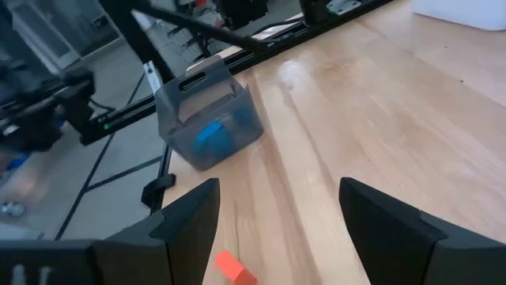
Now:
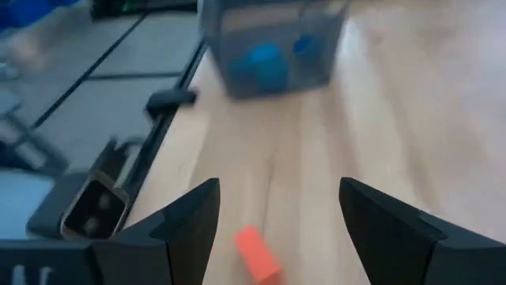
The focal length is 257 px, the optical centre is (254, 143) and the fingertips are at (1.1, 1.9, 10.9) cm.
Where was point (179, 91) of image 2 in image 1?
[162, 178]
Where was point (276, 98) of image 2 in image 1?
[229, 157]
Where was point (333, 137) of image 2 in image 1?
[271, 170]
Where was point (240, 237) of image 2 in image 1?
[219, 256]
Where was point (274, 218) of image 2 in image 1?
[243, 241]
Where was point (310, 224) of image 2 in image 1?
[267, 237]
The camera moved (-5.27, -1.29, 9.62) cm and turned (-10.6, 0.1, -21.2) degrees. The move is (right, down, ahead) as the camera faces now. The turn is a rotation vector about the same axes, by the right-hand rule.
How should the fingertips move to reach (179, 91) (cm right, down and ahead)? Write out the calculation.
In image 1: (162, 178)
Lens distortion: small, but the point shifts too little to triangulate reliably
Estimated depth: about 30.5 cm
Right of the camera = (x - centre x) * depth / focal length = (179 - 254) * 30.5 / 257 = -8.9 cm
Down from the camera = (y - centre y) * depth / focal length = (91 - 143) * 30.5 / 257 = -6.2 cm
From the fingertips = (right, down, depth) - fingertips = (-8.9, -6.2, 30.5) - (1.1, 1.9, 10.9) = (-10.0, -8.1, 19.6) cm
Would the fingertips close on that exact spot? no
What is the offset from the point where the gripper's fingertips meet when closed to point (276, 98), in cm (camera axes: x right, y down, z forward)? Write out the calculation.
In image 1: (229, 157)
Lens distortion: small
With the camera's turn undone = (229, 157) rotated by (10.6, -0.1, 21.2) degrees = (234, 100)
Disparity in x = 234 - 276 = -42 px
Pixels from centre = 234 - 254 = -20 px
Depth = (focal length * move right - pixels from centre * move ahead) / disparity = (257 * (-5.27) - (-20) * 9.62) / (-42) = (-1354.39 - (-192.4)) / (-42) = -1161.99 / (-42) = 27.7 cm
Right of the camera = (x - centre x) * depth / focal length = (276 - 254) * 27.7 / 257 = 2.4 cm
Down from the camera = (y - centre y) * depth / focal length = (98 - 143) * 27.7 / 257 = -4.9 cm
From the fingertips = (right, down, depth) - fingertips = (2.4, -4.9, 27.7) - (1.1, 1.9, 10.9) = (1.3, -6.8, 16.8) cm
Would the fingertips close on that exact spot? no
